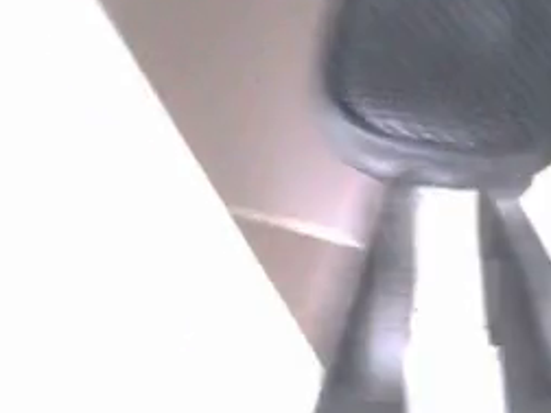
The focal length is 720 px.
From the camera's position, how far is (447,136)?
0.18 m

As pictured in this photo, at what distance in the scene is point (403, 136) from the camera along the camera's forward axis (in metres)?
0.18

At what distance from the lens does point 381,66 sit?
0.19m

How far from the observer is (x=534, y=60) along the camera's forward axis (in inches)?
7.10
